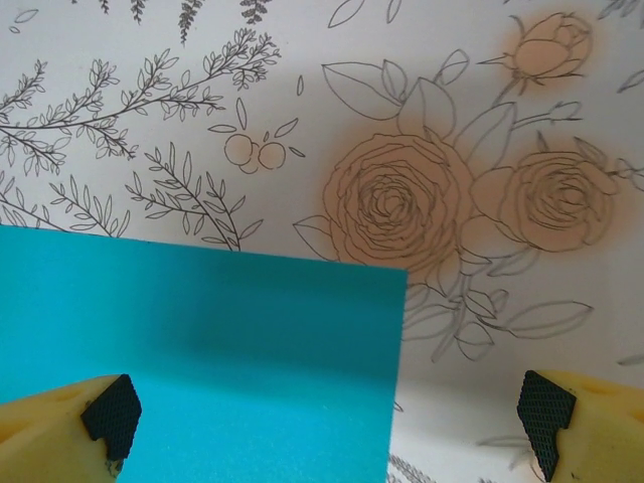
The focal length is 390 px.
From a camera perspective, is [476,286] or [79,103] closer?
[476,286]

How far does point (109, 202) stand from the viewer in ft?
0.407

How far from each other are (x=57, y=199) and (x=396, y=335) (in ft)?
0.380

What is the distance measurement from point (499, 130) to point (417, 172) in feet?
0.079

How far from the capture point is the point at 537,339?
0.100m

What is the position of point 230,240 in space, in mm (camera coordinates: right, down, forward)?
(-28, 0, 116)

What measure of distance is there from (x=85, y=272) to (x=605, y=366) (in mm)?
151

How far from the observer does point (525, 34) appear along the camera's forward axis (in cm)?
10.3

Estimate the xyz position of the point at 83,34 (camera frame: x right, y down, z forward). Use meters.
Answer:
(-0.080, -0.068, 0.128)

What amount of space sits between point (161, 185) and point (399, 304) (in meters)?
0.080

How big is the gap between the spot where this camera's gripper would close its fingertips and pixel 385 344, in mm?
22

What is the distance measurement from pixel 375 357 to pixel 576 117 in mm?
82

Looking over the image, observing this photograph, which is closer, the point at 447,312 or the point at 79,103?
the point at 447,312

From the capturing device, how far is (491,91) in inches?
4.10

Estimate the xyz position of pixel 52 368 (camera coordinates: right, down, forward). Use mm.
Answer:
(-88, 41, 125)

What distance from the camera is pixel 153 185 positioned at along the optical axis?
0.398 ft

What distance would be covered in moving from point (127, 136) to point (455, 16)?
104mm

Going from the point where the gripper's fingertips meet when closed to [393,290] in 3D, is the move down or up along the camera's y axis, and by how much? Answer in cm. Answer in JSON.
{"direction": "up", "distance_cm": 2.2}

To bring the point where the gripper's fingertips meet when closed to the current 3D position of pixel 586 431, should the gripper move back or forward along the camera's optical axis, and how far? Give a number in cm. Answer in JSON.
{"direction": "back", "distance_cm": 2.1}

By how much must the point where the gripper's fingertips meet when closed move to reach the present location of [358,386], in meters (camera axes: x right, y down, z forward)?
(0.008, 0.004, 0.014)

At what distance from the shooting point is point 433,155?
0.106 meters

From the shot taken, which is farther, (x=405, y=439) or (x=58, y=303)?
(x=58, y=303)

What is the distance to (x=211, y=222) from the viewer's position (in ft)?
0.385

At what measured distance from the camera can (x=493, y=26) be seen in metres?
0.104

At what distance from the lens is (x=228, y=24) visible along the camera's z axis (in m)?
0.118
